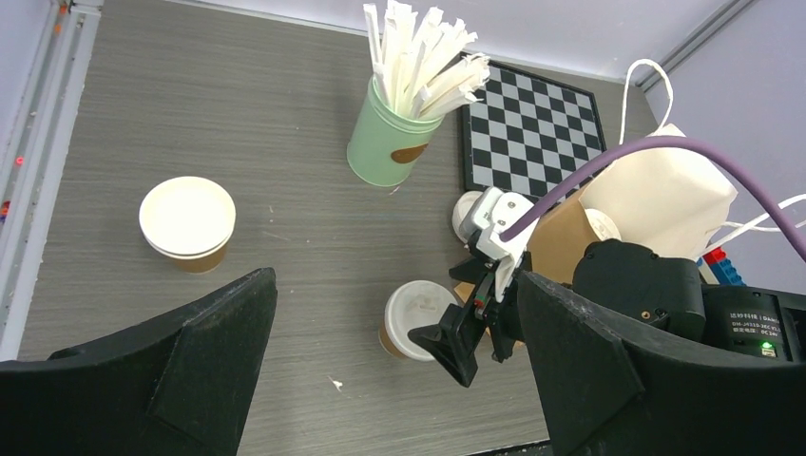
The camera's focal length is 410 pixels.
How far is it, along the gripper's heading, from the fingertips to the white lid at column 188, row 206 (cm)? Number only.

21

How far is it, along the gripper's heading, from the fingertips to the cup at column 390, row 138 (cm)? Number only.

35

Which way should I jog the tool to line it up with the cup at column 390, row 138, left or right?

left

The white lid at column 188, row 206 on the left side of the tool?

yes

